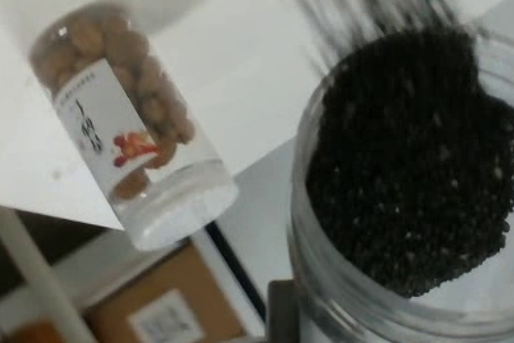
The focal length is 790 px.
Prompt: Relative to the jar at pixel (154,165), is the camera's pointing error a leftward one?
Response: no

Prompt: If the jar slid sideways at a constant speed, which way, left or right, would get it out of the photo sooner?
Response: left

